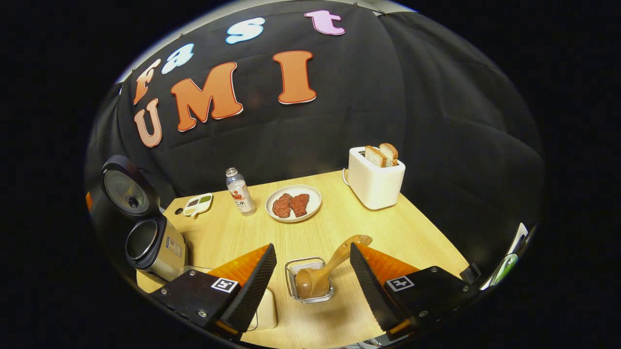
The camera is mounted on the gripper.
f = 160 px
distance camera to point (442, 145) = 18.8 inches.
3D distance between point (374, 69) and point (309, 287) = 35.0 inches.
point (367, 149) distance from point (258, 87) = 19.9 inches.
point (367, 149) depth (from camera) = 18.5 inches.
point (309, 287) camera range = 7.1 inches.
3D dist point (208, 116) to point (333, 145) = 23.3 inches.
